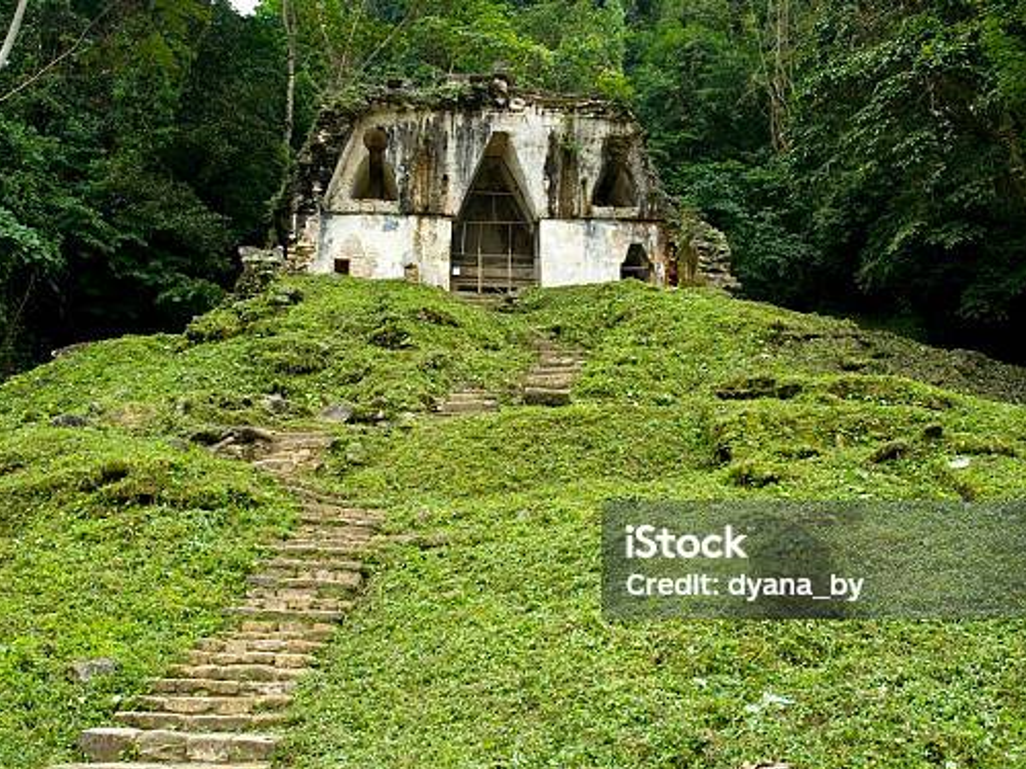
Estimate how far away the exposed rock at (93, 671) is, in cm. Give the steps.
Endpoints: (69, 673), (116, 666)
Real span ~ 33.0 cm
Apparent span = sqrt((116 - 69)**2 + (673 - 666)**2) = 48 px
Focal length ~ 1020 px
Distance = focal length * real span / apparent span = 1020 * 33.0 / 48 = 701.2 cm
